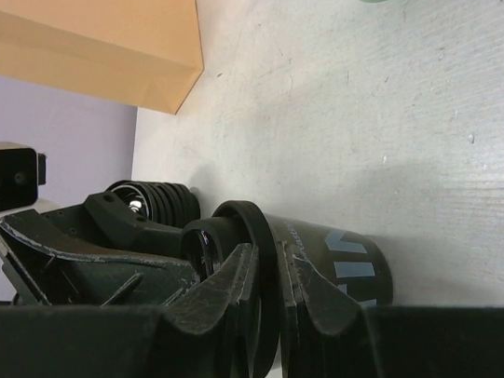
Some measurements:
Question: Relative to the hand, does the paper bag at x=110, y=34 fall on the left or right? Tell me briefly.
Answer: Looks like left.

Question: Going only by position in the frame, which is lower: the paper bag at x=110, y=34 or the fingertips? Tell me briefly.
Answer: In the frame, the fingertips appear lower than the paper bag at x=110, y=34.

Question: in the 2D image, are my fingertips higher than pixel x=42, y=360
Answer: Yes.

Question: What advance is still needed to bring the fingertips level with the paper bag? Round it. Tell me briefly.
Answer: Looks like 0.34 meters.

